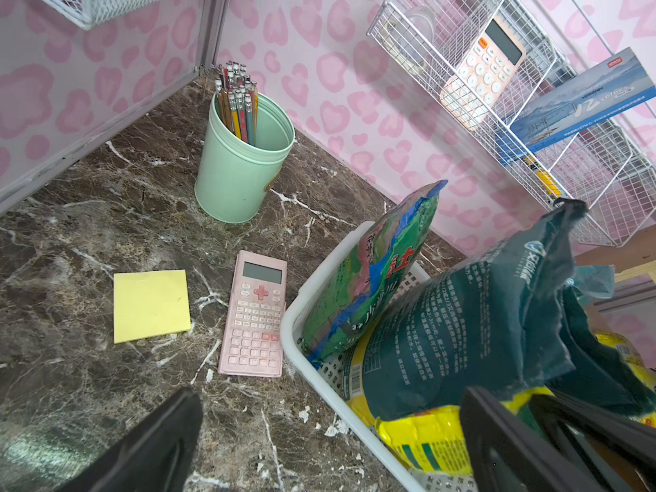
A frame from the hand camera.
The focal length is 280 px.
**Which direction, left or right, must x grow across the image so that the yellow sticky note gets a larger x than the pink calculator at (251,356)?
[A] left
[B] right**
A

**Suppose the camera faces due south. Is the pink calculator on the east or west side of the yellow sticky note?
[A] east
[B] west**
B

